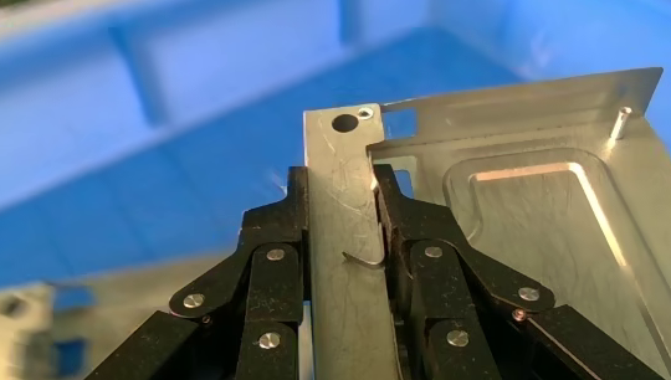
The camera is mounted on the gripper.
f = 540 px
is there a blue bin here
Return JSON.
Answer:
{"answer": true}
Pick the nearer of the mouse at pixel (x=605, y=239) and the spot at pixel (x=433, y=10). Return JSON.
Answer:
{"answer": null}
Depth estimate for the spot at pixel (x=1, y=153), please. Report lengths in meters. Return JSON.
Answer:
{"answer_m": 0.259}
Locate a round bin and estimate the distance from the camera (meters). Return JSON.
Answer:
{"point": null, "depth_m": null}
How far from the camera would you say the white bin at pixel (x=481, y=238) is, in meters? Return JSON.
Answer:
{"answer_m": null}
